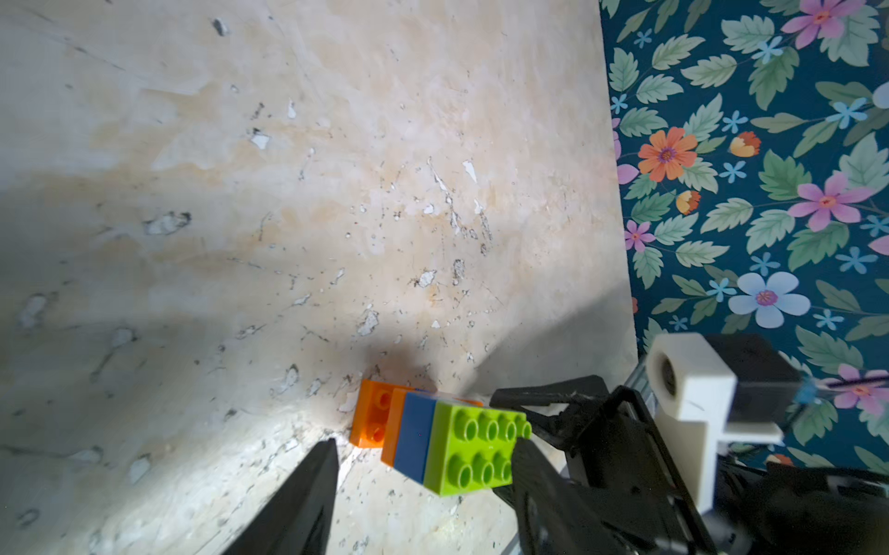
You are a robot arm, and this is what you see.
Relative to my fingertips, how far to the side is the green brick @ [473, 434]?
0.019 meters to the right
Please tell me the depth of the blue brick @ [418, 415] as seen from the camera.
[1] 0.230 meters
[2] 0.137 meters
2
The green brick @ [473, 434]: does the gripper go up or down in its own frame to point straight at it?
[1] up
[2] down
2
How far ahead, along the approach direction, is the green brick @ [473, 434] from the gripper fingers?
0.026 meters
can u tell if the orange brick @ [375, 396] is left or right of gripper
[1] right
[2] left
2
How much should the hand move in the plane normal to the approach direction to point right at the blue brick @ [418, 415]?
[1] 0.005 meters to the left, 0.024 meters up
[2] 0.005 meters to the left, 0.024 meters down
2
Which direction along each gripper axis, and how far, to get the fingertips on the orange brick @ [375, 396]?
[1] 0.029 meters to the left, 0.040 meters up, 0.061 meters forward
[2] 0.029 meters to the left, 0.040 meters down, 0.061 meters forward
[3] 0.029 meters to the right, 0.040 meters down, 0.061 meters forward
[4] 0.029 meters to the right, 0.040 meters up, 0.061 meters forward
2
